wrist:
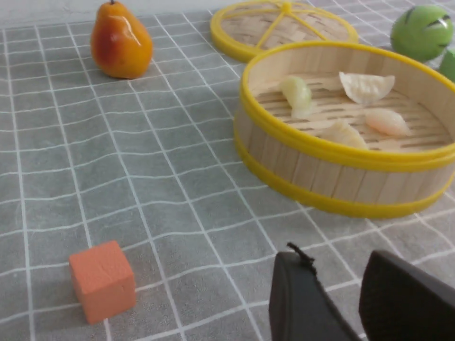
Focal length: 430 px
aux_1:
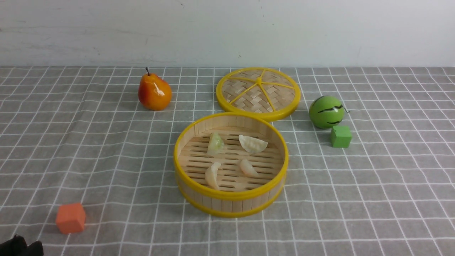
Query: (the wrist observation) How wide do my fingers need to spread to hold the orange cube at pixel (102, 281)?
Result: The orange cube at pixel (102, 281) is approximately 3.9 cm in width.
